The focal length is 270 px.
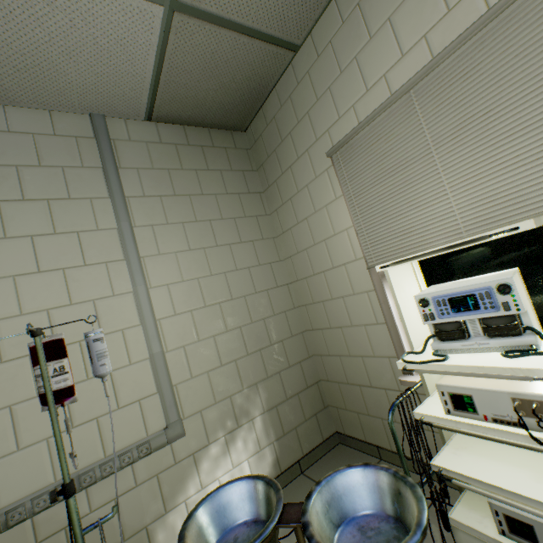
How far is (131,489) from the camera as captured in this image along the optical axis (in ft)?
5.70

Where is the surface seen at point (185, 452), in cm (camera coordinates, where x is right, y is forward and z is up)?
(-62, 194, -129)

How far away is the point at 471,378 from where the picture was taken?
40.6 inches

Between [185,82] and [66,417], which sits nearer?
[66,417]

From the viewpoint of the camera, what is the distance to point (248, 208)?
272 centimetres

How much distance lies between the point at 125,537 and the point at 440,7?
3446mm

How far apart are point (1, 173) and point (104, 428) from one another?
1.79 meters

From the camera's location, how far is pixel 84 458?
1.66m

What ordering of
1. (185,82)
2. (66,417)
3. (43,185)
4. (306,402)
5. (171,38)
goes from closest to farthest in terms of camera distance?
1. (66,417)
2. (171,38)
3. (43,185)
4. (185,82)
5. (306,402)

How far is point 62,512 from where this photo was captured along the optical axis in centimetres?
156

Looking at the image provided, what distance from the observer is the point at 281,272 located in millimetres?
2746

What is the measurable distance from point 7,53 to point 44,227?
999 millimetres

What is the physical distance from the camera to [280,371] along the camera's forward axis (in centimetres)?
248

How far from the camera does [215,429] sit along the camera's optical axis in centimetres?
208

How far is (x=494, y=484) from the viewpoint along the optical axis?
944 millimetres

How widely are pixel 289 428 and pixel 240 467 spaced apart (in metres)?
0.51

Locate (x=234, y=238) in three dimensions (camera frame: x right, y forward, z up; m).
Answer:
(-0.35, 2.56, 0.31)

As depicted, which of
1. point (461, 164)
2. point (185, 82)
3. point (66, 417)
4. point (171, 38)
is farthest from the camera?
point (185, 82)

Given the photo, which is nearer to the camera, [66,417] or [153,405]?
[66,417]

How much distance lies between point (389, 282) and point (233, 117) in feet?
7.38

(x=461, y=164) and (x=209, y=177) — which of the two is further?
(x=209, y=177)

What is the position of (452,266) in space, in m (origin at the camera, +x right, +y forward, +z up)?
(1.10, 1.65, 0.03)

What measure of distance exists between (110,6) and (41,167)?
1108 mm
